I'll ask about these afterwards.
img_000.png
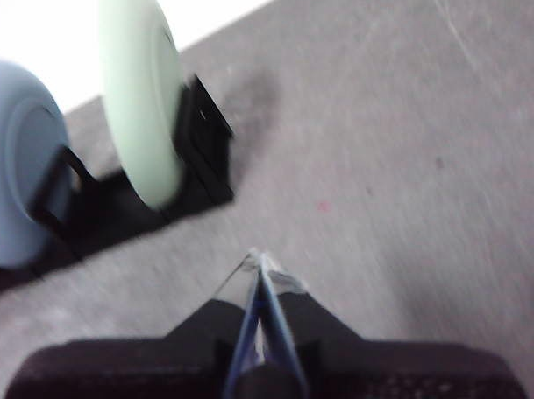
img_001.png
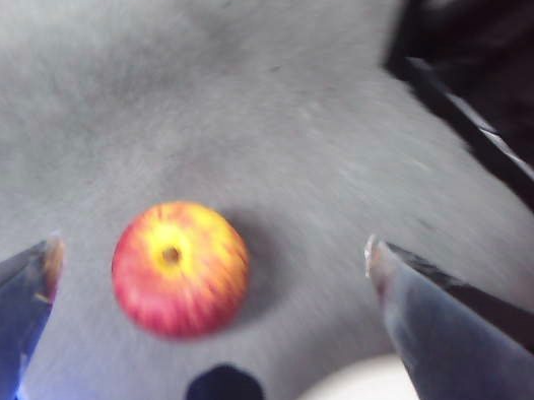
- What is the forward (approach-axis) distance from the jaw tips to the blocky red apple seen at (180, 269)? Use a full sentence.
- The axial distance from the jaws to the blocky red apple seen at (180, 269) is 7.3 cm.
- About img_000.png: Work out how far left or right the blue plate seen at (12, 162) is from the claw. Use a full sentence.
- The TCP must translate sideways to align with the blue plate seen at (12, 162), by 21.8 cm to the left.
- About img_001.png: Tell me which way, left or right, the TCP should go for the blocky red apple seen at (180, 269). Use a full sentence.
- Compared with the jaws, the blocky red apple seen at (180, 269) is off to the left.
